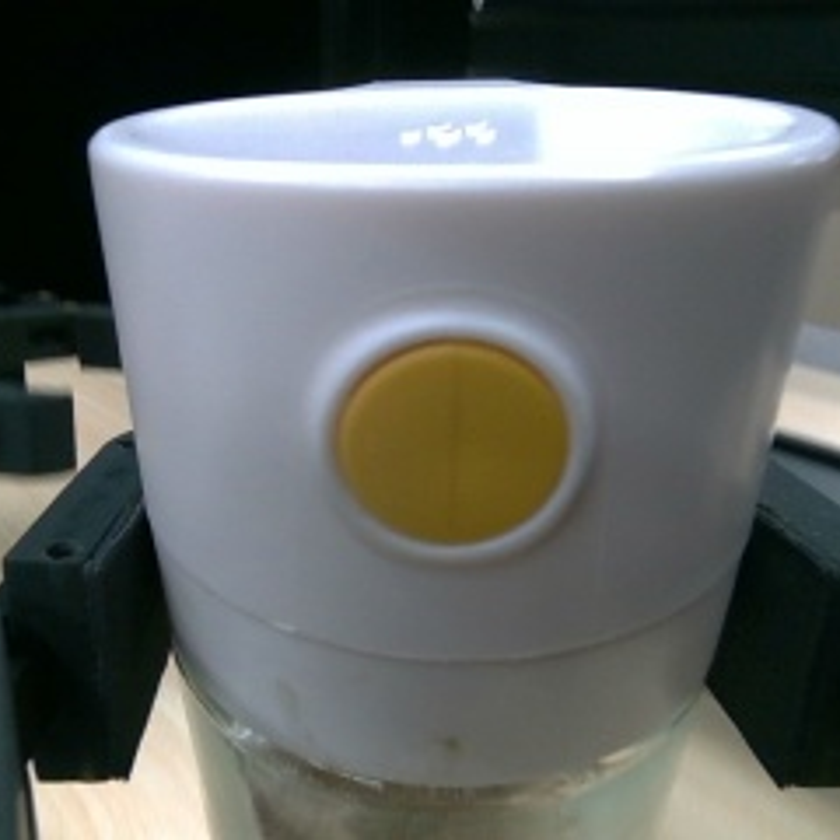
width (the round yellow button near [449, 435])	1.6 cm.
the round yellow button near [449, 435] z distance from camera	5.1 cm.
